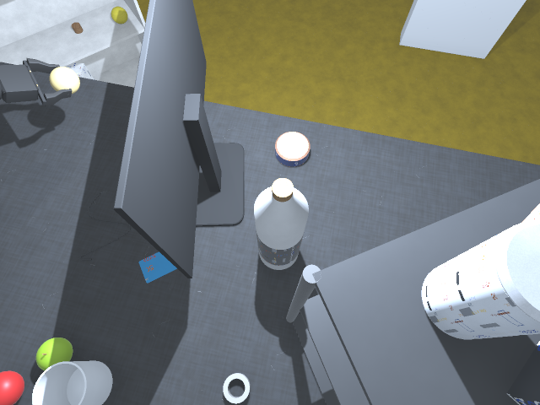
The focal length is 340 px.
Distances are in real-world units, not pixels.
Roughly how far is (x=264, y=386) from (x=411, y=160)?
612mm

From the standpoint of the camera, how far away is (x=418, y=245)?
0.34 metres

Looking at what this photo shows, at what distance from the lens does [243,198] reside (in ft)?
2.64

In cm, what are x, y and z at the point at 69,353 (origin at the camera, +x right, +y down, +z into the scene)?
(-37.9, 28.6, 65.2)

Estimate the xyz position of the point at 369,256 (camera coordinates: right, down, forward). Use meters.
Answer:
(0.096, 0.052, 0.332)

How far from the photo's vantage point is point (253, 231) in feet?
2.56

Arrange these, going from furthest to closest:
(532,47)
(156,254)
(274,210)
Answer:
(532,47)
(156,254)
(274,210)

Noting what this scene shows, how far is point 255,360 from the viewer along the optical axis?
2.208 feet

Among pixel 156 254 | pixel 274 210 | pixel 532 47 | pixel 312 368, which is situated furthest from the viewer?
pixel 532 47

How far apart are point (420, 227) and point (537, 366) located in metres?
0.53

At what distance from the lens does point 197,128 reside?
0.59 m

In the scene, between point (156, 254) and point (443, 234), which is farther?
point (156, 254)

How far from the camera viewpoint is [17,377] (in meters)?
0.63

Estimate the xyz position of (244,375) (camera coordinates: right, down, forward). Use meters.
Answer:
(-0.048, 0.326, 0.648)

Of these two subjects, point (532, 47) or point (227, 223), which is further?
point (532, 47)

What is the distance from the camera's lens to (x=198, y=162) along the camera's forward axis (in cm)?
69.2

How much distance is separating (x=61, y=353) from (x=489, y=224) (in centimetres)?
72.0

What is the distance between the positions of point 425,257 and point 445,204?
0.54 m

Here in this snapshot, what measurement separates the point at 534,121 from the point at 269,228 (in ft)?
5.90

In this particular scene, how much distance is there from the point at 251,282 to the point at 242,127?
1.312ft

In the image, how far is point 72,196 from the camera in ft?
2.69

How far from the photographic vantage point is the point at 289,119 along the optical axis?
907 mm
